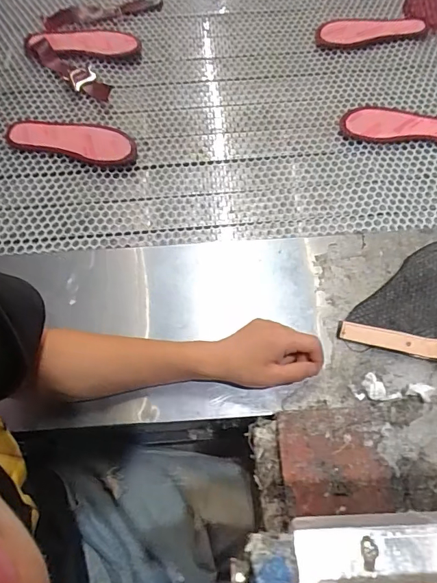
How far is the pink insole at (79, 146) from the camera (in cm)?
73.6
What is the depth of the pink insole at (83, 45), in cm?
83.5
